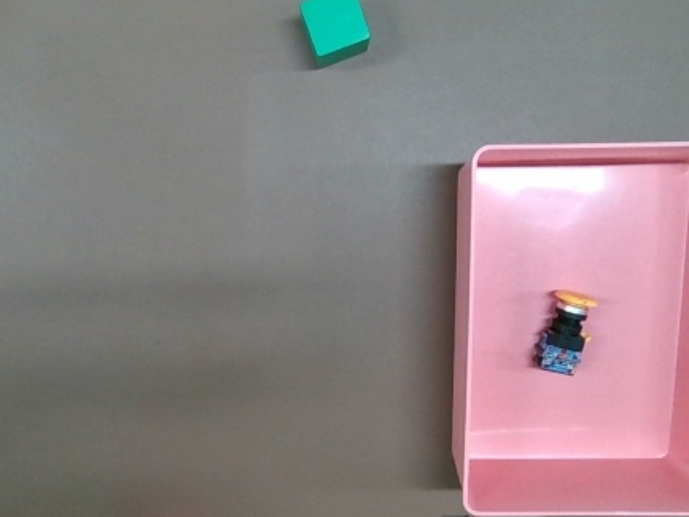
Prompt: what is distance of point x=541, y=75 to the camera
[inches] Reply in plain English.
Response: I'd say 23.6 in.

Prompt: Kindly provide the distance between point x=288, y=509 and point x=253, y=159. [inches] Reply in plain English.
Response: I'd say 14.5 in.

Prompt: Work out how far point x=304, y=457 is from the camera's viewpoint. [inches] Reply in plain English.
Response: It's 25.0 in away.

